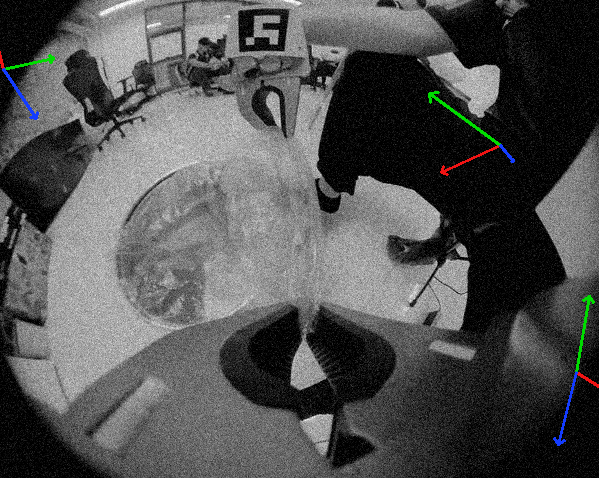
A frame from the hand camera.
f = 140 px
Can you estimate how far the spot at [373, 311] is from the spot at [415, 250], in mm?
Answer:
That's roughly 254 mm.
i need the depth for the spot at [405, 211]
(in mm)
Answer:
Its depth is about 691 mm.
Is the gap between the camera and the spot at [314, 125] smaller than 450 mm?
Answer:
No
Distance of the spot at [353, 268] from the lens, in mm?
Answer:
Looks like 479 mm.
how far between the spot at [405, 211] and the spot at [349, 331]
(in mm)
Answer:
Straight line: 860 mm.
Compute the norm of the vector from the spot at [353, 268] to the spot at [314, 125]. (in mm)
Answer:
Close to 1145 mm.
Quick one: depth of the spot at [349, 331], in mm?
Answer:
66 mm, roughly.
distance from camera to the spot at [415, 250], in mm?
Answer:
409 mm, roughly.
